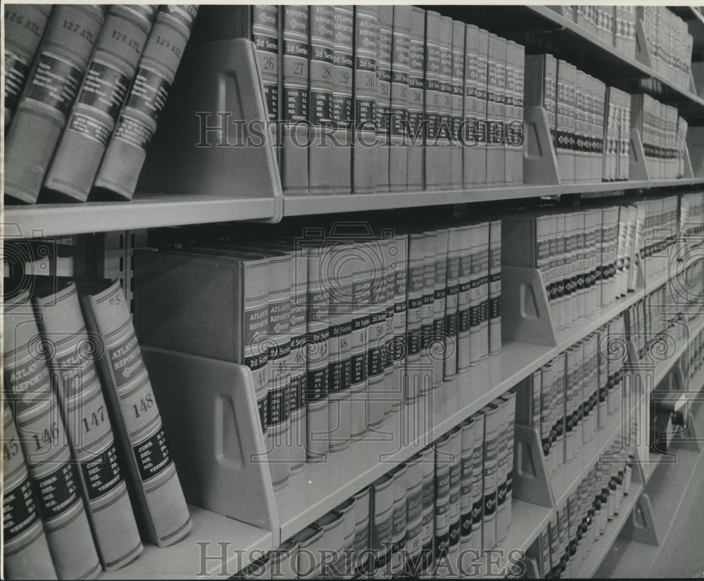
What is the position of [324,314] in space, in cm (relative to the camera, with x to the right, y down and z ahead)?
(-4, 4, 98)

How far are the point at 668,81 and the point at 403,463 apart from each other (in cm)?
191

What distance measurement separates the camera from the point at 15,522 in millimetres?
602

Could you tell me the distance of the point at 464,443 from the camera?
132 cm

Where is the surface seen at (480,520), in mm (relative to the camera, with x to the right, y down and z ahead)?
(269, 483, 1414)

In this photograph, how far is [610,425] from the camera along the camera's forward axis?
84.7 inches

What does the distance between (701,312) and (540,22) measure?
2.46 m

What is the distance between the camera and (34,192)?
602 mm

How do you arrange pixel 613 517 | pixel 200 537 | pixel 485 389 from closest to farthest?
pixel 200 537 → pixel 485 389 → pixel 613 517

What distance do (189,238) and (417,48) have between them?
50 cm

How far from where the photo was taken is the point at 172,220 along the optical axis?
0.65 metres

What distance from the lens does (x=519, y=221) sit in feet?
5.30

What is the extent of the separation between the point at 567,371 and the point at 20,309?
1.49 metres

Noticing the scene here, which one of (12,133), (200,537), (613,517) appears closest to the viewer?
(12,133)

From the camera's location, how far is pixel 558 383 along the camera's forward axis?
1.75 meters

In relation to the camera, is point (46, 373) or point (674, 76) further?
point (674, 76)

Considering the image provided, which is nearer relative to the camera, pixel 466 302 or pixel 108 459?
pixel 108 459

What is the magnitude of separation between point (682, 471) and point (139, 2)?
3379mm

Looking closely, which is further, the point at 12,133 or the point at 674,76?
the point at 674,76

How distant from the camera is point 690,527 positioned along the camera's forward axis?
2861 millimetres

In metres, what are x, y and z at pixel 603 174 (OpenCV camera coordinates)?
(0.74, -0.34, 1.99)

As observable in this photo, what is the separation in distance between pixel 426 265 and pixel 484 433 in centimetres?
40

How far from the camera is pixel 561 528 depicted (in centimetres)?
183
